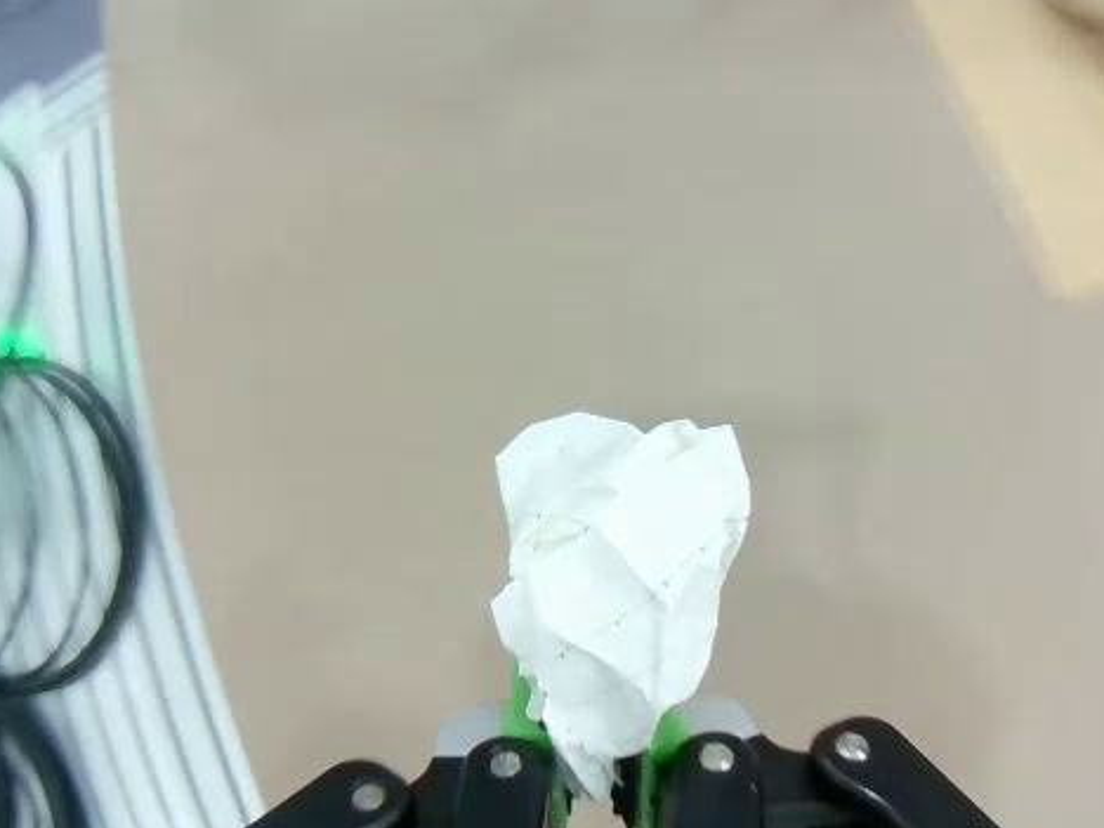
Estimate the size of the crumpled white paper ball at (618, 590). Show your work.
Actual size ≈ 5.2 cm
Edge pixels: (613, 787), (624, 424)
Size in the image = √((624 − 613)² + (787 − 424)²) = 363 px
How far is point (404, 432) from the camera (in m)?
0.29
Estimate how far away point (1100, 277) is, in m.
0.26
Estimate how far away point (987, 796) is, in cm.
24.3
